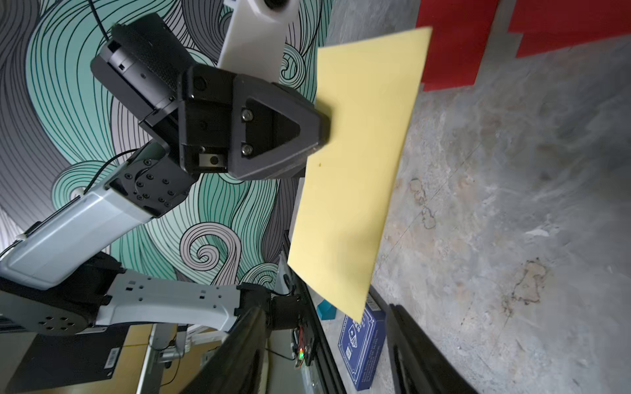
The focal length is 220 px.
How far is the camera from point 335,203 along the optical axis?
0.12 m

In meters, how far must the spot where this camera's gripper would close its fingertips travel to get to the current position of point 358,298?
0.02

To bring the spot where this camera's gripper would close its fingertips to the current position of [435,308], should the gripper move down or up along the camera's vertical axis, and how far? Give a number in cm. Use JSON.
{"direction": "down", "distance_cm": 4.1}

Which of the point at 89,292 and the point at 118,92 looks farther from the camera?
the point at 89,292

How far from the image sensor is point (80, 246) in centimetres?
26.4

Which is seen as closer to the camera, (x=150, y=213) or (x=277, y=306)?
(x=150, y=213)

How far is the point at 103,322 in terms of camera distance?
326 millimetres

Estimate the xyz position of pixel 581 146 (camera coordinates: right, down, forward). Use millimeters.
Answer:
(143, -24, 121)

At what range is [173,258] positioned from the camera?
0.69m

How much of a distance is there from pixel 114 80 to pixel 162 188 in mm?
102

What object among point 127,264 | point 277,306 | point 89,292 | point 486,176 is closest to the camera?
point 486,176

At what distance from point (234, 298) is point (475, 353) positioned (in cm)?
40.4

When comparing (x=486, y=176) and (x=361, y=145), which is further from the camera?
(x=486, y=176)

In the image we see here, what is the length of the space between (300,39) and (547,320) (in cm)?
73.2

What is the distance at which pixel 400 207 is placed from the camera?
248mm

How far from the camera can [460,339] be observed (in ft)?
0.56

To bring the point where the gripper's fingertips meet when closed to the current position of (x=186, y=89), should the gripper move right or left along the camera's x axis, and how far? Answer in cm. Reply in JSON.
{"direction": "left", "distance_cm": 9.1}

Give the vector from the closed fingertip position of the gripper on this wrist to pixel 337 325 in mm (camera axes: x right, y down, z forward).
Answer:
(25, 145, 260)

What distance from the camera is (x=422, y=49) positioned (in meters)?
0.08

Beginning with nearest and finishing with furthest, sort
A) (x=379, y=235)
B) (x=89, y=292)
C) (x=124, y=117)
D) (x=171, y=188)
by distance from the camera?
(x=379, y=235), (x=171, y=188), (x=89, y=292), (x=124, y=117)

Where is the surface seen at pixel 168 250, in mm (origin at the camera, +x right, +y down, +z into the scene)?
(-467, 159, 675)

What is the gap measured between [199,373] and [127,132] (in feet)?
2.31

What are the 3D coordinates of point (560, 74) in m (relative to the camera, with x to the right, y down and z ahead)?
(0.145, -0.068, 0.133)

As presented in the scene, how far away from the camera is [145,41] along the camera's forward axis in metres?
0.18

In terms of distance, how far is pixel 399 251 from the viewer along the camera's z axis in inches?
9.53

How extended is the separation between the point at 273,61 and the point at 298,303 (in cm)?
45.4

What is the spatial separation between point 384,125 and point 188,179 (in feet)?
0.76
